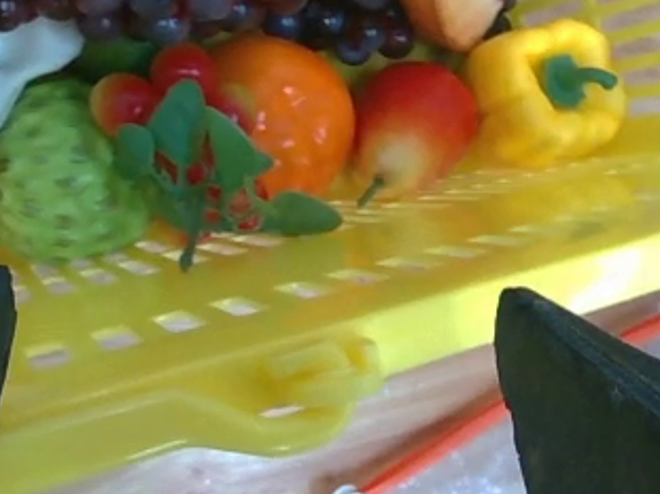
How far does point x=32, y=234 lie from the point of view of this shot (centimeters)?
About 29.7 centimeters from the camera.
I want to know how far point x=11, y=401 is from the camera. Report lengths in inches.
Its depth is about 6.0 inches.
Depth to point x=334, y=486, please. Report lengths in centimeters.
About 43.4 centimeters.
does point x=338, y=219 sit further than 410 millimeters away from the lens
No.
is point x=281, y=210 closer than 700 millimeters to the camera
Yes.
